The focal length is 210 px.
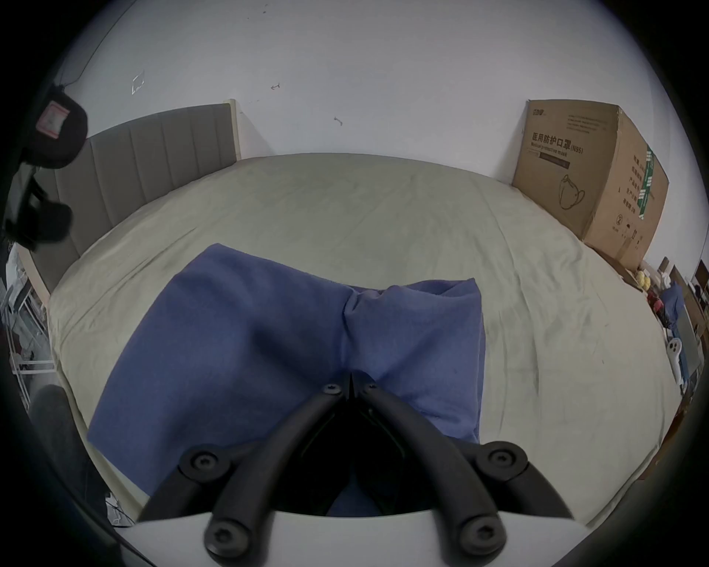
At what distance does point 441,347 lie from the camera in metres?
0.108

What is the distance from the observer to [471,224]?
31.1cm

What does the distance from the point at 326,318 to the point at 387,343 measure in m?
0.039

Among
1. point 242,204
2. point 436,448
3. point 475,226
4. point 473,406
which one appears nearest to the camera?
point 436,448

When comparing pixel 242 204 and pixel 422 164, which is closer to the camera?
pixel 242 204

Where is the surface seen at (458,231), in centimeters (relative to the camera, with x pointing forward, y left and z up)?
(28.7, -15.7, 7.9)

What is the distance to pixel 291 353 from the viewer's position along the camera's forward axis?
11.6 cm

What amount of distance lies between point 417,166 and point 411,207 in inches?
19.89

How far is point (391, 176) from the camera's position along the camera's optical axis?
0.516 meters

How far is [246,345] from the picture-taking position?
0.108 m

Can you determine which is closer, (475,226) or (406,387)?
(406,387)

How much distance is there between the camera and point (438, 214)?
0.330 meters

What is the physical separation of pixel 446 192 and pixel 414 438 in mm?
516

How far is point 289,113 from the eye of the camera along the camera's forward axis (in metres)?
0.800

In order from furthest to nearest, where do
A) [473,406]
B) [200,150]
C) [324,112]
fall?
1. [324,112]
2. [200,150]
3. [473,406]

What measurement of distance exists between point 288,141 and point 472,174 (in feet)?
3.032

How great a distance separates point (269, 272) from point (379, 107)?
1027 mm

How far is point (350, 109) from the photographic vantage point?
766mm

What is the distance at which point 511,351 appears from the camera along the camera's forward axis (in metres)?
0.138

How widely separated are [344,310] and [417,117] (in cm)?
103.7

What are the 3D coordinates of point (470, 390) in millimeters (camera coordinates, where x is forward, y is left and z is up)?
(96, -65, -59)

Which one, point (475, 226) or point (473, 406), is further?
point (475, 226)

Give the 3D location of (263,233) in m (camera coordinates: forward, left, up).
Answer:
(0.261, 0.123, 0.068)
